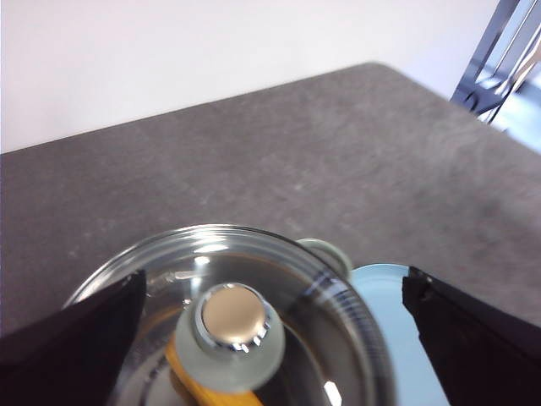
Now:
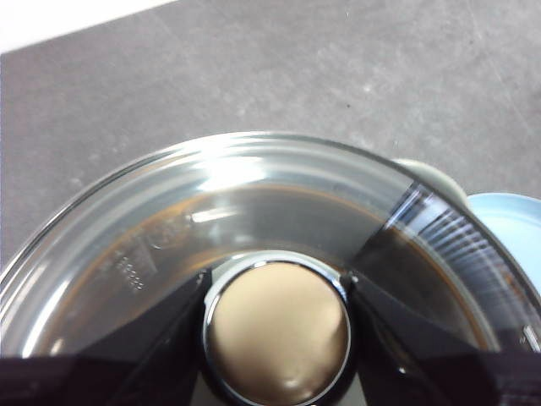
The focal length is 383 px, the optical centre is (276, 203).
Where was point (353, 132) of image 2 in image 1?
[287, 218]
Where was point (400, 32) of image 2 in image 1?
[322, 147]
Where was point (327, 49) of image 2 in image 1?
[269, 157]
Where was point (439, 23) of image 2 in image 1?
[351, 141]
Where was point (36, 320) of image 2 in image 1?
hidden
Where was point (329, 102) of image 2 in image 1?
[270, 196]
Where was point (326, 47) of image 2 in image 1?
[269, 156]
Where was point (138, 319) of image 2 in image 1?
on the gripper
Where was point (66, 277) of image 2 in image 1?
hidden
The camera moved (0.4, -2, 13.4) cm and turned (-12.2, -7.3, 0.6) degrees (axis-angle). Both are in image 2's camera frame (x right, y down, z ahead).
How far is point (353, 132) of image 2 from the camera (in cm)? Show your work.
In image 1: (287, 218)
Lens distortion: small
Without the rotation = (287, 218) rotated by (12.2, 7.3, -0.6) degrees = (337, 135)
Shift in x = 337 - 353 = -16 px
Pixels from centre = 337 - 276 = 61 px
Depth = (focal length * move right - pixels from centre * move ahead) / shift = (383 * 0.4 - 61 * 13.4) / (-16) = (153.2 - 817.4) / (-16) = -664.2 / (-16) = 41.5 cm
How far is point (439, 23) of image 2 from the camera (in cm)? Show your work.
In image 1: (351, 141)
Lens distortion: small
Without the rotation = (351, 141) rotated by (12.2, 7.3, -0.6) degrees = (409, 48)
Shift in x = 409 - 439 = -30 px
Pixels from centre = 409 - 276 = 133 px
Depth = (focal length * move right - pixels from centre * move ahead) / shift = (383 * 0.4 - 133 * 13.4) / (-30) = (153.2 - 1782.2) / (-30) = -1629 / (-30) = 54.3 cm
